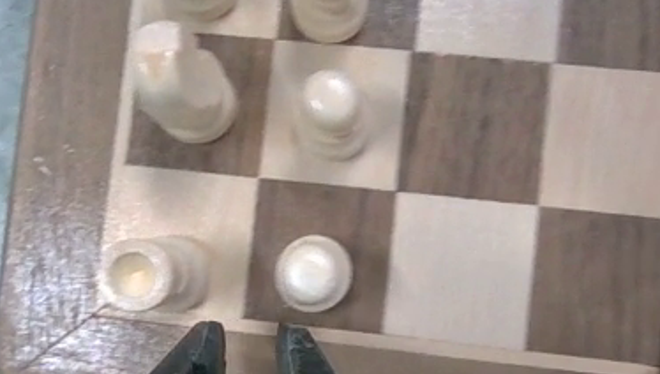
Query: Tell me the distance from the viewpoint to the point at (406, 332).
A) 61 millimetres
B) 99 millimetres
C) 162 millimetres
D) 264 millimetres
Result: C)
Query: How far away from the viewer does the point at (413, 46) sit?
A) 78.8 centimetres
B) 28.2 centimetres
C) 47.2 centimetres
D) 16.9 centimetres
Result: D)
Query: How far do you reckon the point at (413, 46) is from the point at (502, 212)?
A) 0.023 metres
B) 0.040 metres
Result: B)
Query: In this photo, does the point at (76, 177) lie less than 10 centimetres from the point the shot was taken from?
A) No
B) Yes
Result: A)
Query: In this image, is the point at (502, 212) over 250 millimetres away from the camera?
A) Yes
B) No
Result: B)
